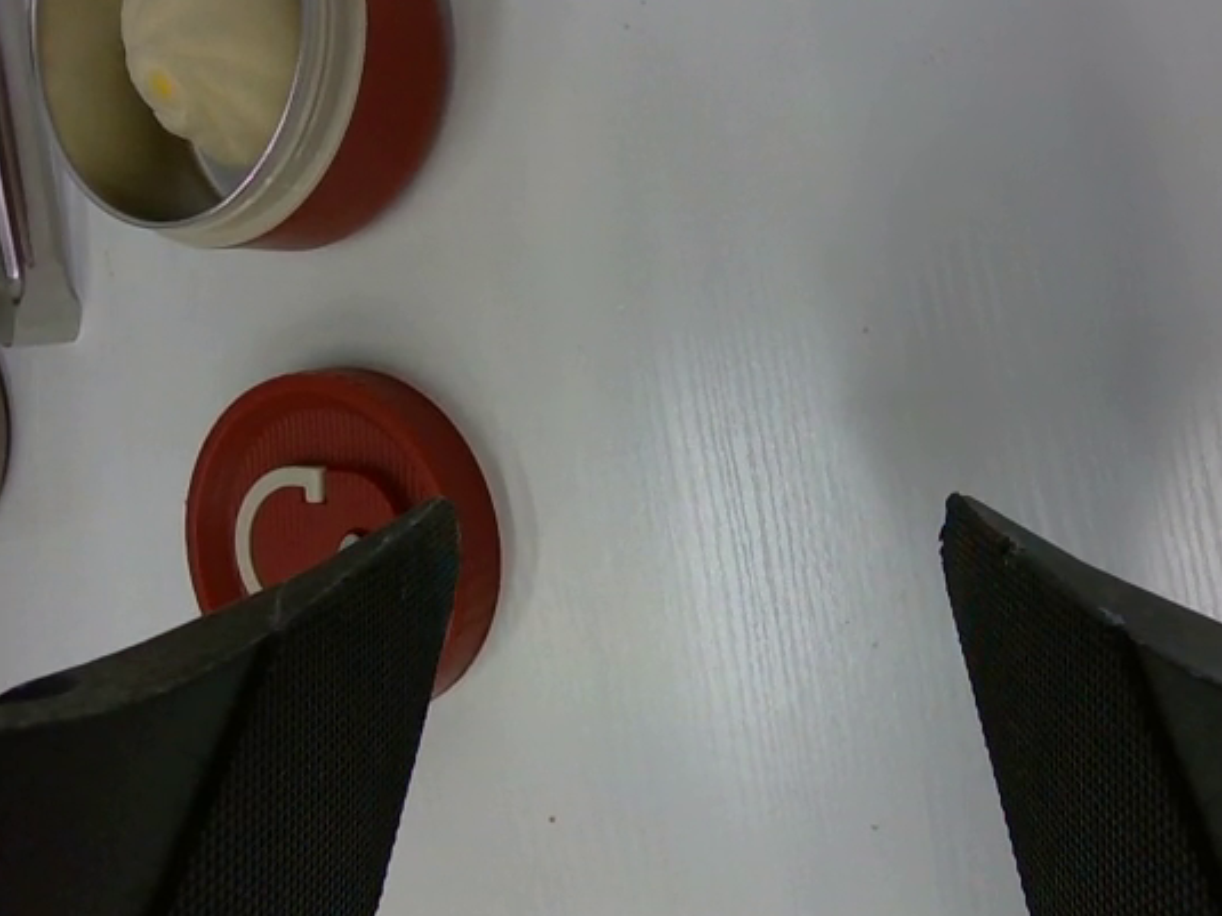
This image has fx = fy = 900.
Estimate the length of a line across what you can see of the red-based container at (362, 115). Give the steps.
Actual size ≈ 12.2 cm
Edges: (35, 45), (446, 45)
Apparent size = 446 - 35 = 411 px
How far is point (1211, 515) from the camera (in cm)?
19.9
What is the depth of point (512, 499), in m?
0.271
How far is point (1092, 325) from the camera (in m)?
0.206
